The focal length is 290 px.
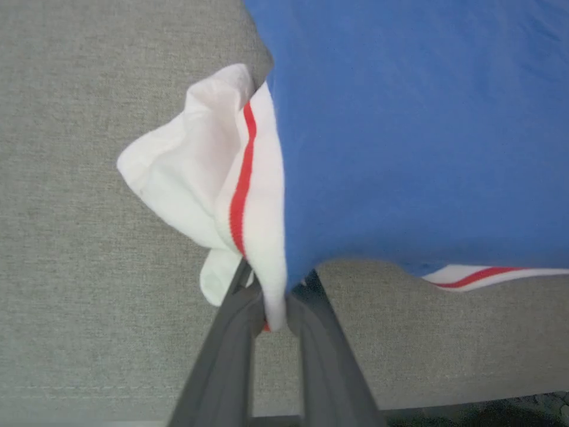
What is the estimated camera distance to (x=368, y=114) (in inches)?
6.24

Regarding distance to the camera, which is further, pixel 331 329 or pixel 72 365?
pixel 72 365

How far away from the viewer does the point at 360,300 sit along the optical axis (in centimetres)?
16.5

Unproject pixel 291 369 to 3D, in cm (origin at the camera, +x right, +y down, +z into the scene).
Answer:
(0.3, 8.2, 15.6)

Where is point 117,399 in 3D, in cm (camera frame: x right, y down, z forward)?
(-8.3, 9.2, 14.5)

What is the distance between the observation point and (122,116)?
0.513ft

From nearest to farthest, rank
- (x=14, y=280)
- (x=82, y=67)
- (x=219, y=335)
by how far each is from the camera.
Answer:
(x=219, y=335) < (x=14, y=280) < (x=82, y=67)

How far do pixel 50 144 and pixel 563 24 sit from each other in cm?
36.3

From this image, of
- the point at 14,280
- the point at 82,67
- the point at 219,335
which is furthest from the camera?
the point at 82,67

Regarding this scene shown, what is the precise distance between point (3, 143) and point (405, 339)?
0.240m

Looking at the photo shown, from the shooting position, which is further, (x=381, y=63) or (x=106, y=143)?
(x=381, y=63)

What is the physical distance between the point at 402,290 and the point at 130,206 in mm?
152

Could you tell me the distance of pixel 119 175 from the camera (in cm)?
15.0

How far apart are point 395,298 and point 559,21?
255mm

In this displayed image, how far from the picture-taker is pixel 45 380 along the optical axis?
14.0 cm

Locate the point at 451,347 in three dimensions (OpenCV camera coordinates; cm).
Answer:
(9.7, 7.8, 16.9)

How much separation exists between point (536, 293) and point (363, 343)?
0.118m

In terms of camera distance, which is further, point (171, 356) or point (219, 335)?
point (171, 356)

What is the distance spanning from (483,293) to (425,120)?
10.8 cm

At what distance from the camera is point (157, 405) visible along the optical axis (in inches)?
5.81

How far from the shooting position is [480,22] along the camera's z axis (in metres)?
0.205

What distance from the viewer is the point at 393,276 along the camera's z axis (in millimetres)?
166

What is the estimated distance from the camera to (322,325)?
0.225 ft
